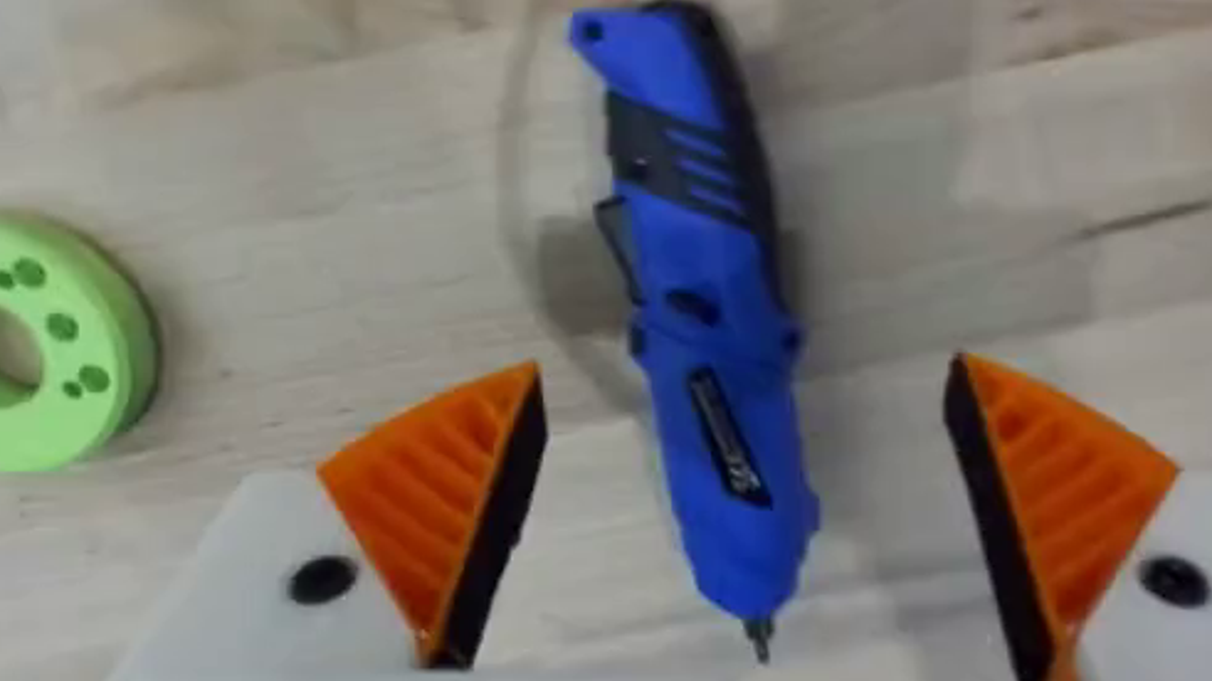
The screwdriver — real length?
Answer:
Approx. 21.8 cm
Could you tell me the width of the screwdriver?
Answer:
Approx. 5.1 cm
